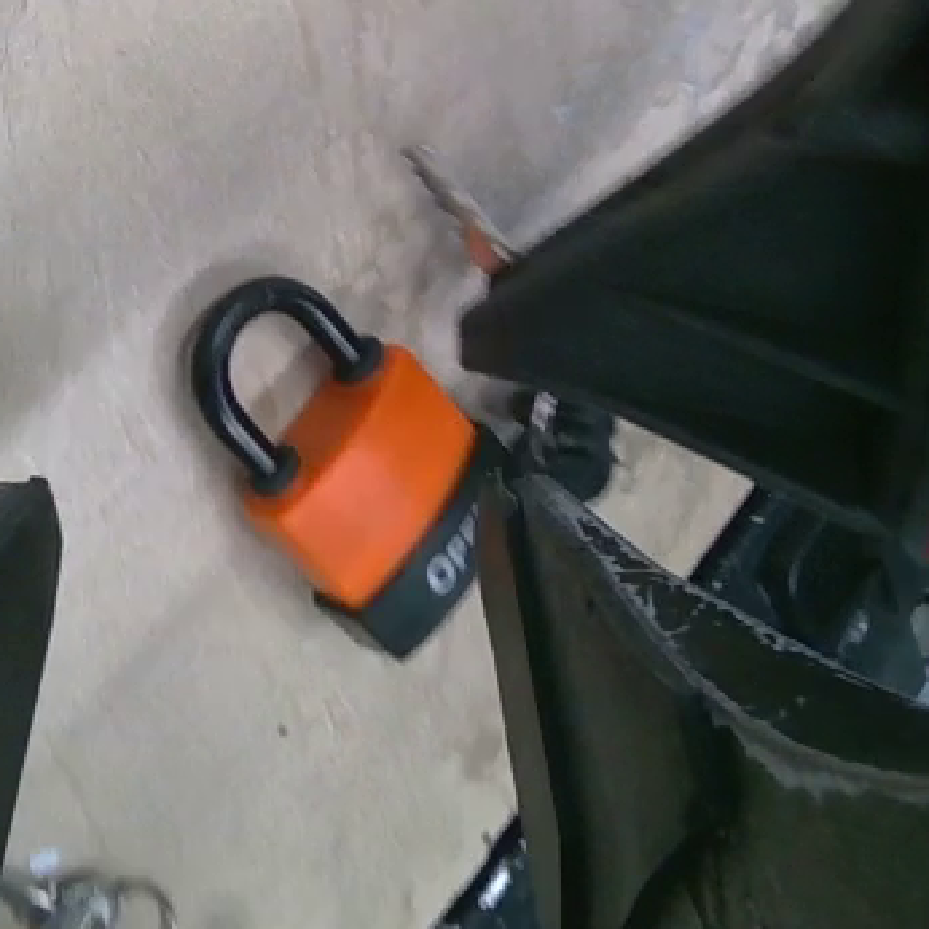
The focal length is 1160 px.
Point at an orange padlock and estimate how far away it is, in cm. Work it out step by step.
Position in the image: (379, 463)
Edge pixels: (260, 530), (422, 368)
Span in pixels = sqrt((422 - 260)^2 + (530 - 368)^2) = 229 px
Real span: about 4.2 cm
Distance from the camera = focal length * real span / span in pixels = 1160 * 4.2 / 229 = 21.3 cm
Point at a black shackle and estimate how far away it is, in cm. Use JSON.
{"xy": [259, 296], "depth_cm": 20.2}
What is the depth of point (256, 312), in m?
0.202
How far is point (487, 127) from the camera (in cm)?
24.1
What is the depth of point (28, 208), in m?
0.181
